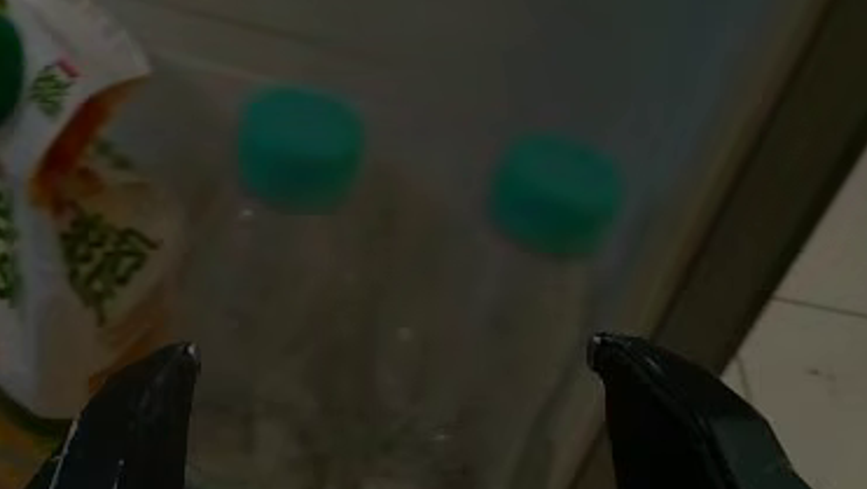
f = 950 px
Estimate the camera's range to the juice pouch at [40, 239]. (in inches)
8.7 in
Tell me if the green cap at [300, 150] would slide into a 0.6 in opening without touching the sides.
no
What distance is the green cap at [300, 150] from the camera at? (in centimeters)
20.0 cm
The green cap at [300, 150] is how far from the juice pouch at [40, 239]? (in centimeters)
6.8 cm
